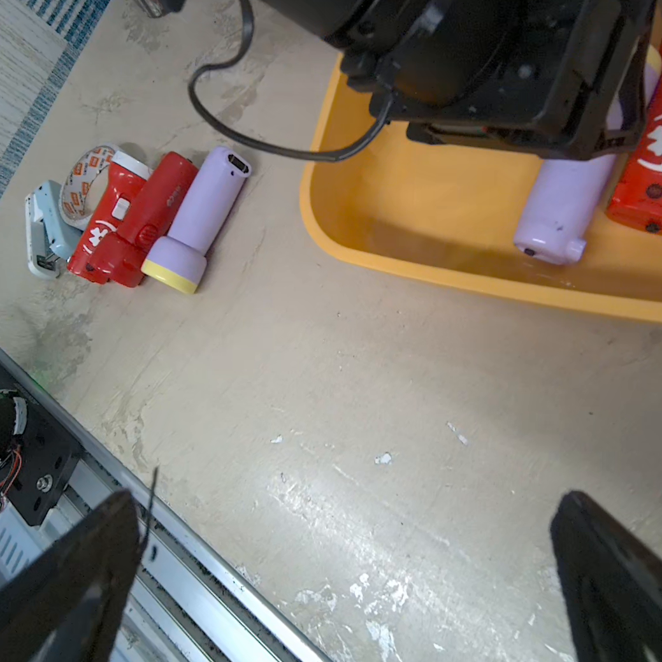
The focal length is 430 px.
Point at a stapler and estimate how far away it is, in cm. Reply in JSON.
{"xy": [51, 236], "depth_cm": 44.6}
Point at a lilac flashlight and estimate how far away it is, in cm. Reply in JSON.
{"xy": [174, 264], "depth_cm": 35.2}
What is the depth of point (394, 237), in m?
0.320
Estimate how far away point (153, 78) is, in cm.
50.8
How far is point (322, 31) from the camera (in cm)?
14.3
